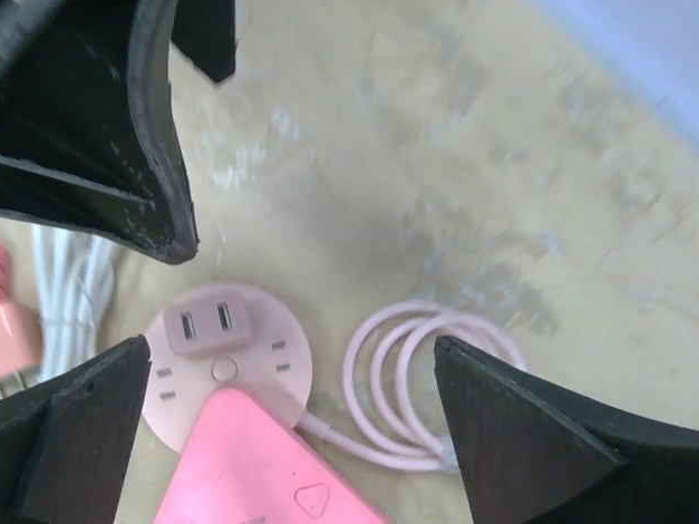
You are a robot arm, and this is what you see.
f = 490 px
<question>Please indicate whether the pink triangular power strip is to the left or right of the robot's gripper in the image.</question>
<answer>Left.</answer>
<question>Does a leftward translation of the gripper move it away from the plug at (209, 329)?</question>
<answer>Nope.</answer>
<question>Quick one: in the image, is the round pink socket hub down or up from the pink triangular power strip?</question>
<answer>Up.</answer>
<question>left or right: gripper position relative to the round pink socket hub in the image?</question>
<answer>Right.</answer>
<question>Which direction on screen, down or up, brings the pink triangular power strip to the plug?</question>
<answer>Up.</answer>
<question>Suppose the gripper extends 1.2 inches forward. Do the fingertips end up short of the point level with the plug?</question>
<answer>Yep.</answer>
